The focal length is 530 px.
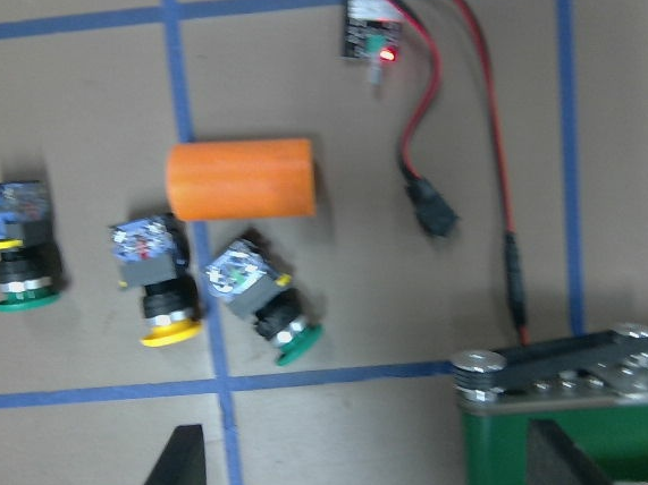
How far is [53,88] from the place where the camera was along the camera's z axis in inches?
12.96

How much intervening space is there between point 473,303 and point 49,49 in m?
0.314

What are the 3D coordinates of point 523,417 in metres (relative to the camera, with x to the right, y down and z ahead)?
(0.107, 0.094, 0.282)

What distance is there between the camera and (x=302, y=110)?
33.1 cm

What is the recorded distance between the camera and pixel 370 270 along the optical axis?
1.128ft

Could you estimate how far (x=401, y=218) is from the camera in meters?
0.339

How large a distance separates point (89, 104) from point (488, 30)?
252mm

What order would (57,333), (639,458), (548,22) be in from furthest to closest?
(57,333) → (548,22) → (639,458)

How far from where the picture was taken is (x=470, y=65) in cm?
32.6

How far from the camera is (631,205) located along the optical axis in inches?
13.30

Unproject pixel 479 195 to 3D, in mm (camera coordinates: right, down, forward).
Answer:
(99, -30, 337)

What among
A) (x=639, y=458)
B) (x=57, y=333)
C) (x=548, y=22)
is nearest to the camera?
(x=639, y=458)

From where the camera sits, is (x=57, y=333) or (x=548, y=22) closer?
(x=548, y=22)

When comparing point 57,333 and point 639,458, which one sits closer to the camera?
point 639,458

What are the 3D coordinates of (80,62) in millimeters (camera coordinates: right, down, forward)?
(-152, -112, 327)

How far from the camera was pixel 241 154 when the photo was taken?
29.9 cm

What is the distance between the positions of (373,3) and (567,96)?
0.437ft

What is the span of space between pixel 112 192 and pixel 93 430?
165mm

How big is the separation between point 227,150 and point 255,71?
0.060m

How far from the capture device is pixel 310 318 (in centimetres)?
34.9

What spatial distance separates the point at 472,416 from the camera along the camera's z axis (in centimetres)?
29.0

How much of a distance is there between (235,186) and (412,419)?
0.649ft
